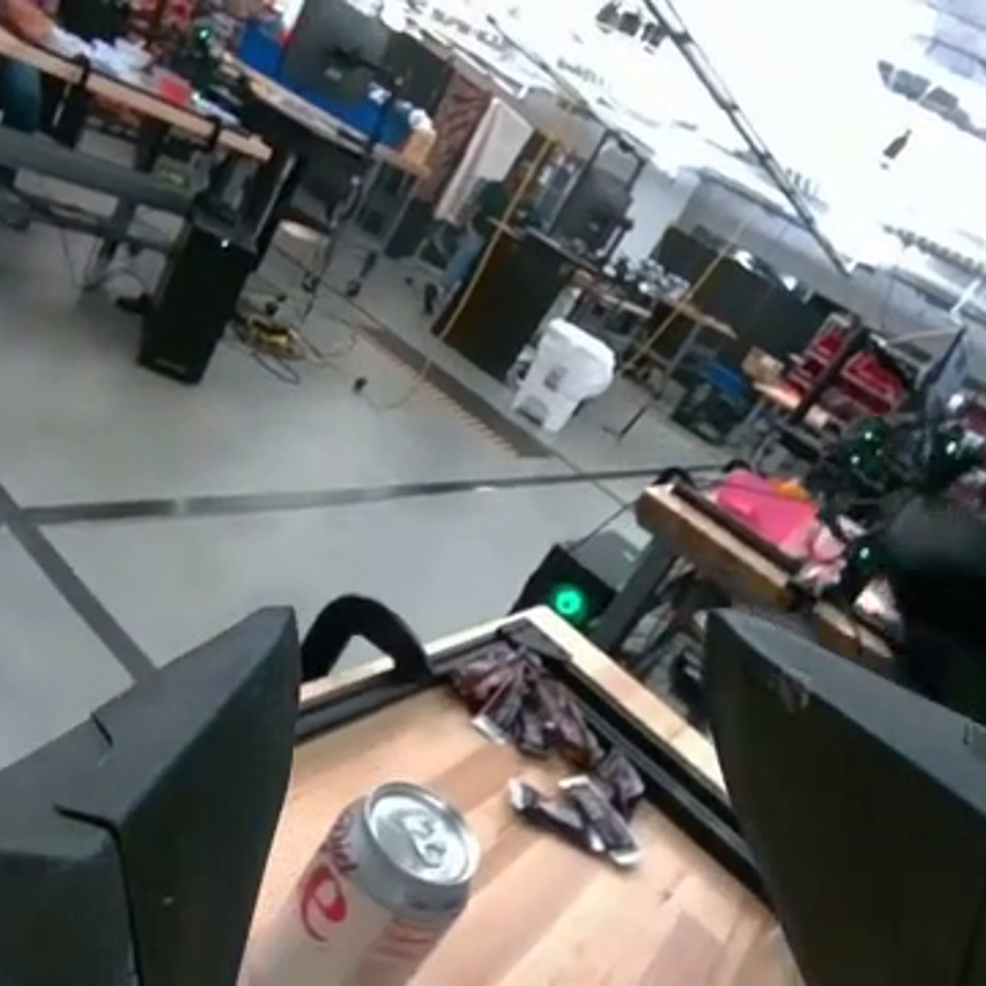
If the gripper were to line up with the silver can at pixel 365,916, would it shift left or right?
Should be left.
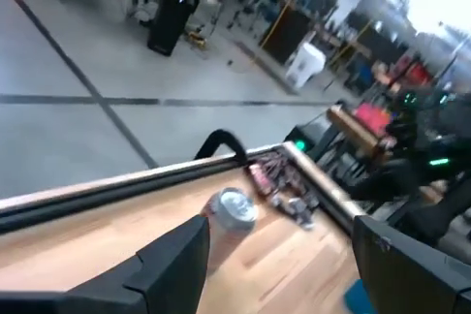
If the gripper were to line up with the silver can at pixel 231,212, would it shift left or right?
Should be left.
